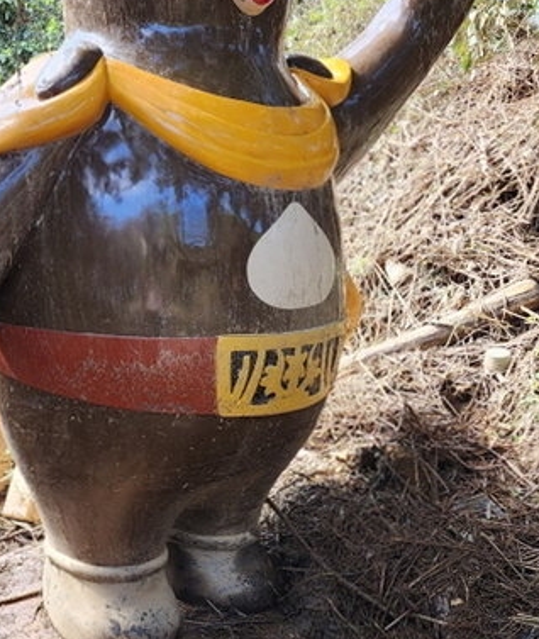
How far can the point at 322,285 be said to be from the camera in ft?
6.85

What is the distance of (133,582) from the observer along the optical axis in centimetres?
211

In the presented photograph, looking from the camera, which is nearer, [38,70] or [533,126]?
[38,70]

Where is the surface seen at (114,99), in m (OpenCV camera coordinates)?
(-0.28, -0.40, 1.93)

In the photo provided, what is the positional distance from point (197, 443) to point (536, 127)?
253 cm

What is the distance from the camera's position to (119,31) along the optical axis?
2027mm

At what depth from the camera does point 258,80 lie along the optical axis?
207cm

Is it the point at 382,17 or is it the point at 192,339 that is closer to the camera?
the point at 192,339

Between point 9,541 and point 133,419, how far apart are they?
40.5 inches

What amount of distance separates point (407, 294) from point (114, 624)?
7.17ft

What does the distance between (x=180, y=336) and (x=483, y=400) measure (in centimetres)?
163

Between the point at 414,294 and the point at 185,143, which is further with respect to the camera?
the point at 414,294

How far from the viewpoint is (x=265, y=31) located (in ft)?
6.92

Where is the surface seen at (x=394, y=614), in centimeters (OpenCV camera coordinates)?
(25, 59, 218)

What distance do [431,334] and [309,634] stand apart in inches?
63.4

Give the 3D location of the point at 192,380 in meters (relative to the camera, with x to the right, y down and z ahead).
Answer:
(-0.14, 0.11, 1.92)

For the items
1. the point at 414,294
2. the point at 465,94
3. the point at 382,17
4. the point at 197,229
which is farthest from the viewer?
the point at 465,94

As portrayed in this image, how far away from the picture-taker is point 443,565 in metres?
2.31

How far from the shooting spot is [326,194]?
215cm

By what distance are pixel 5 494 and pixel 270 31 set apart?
64.3 inches

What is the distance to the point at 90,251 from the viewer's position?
1.90 m

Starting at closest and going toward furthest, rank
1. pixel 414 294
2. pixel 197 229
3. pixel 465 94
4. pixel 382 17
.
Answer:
pixel 197 229 → pixel 382 17 → pixel 414 294 → pixel 465 94

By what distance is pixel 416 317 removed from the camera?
12.8 ft
